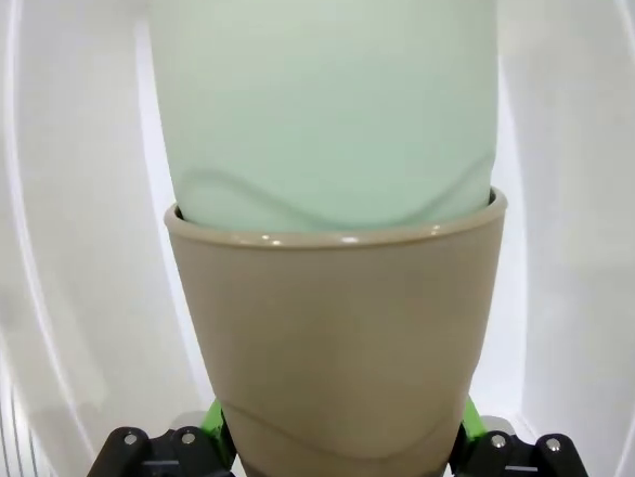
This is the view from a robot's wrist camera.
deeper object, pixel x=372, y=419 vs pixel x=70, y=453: pixel x=70, y=453
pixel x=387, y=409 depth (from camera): 7.2cm
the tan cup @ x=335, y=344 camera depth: 6.5cm
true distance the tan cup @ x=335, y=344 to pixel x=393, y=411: 2.2cm
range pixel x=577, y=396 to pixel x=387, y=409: 32.7cm
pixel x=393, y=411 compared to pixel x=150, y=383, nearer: pixel x=393, y=411
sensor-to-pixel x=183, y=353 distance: 29.3cm
